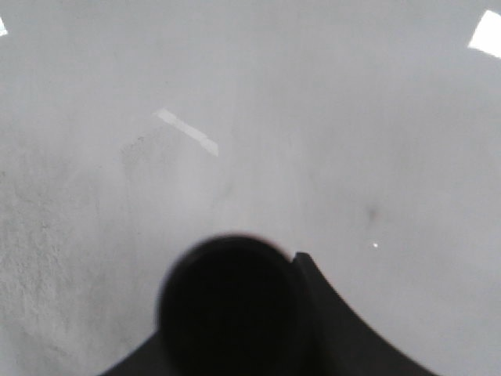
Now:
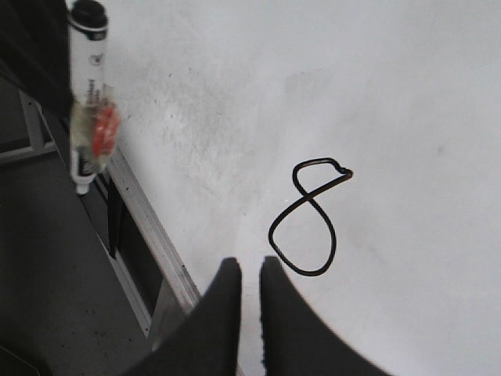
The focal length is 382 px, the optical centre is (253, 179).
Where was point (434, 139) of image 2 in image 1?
[353, 198]
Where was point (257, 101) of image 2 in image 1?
[90, 196]
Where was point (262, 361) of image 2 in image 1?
out of view
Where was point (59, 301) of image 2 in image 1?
out of view
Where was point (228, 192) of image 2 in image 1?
[86, 348]
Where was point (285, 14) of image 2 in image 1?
[95, 59]
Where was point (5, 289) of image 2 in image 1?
out of view
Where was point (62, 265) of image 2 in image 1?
out of view
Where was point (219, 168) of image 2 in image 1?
[64, 313]
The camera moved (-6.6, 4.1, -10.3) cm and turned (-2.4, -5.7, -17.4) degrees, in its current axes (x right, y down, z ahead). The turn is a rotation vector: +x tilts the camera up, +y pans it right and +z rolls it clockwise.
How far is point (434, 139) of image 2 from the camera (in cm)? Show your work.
Match in image 1: (353, 198)
Lens distortion: small
With the camera's turn undone = (353, 198) rotated by (2.4, 5.7, 17.4) degrees = (386, 218)
Shift in y = 218 - 139 = 79 px
Pixels from centre = 218 - 179 = 39 px
Depth = (focal length × move down - pixels from centre × move ahead) / shift = (382 × 4.1 - 39 × (-10.3)) / 79 = (1566.2 - (-401.7)) / 79 = 1967.9 / 79 = 24.9 cm
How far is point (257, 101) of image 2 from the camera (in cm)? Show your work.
Match in image 1: (90, 196)
Lens distortion: small
With the camera's turn undone = (90, 196) rotated by (2.4, 5.7, 17.4) degrees = (137, 138)
Shift in x = 137 - 257 = -120 px
Pixels from centre = 137 - 253 = -116 px
Depth = (focal length × move right - pixels from centre × move ahead) / shift = (382 × (-6.6) - (-116) × (-10.3)) / (-120) = (-2521.2 - 1194.8) / (-120) = -3716 / (-120) = 31.0 cm
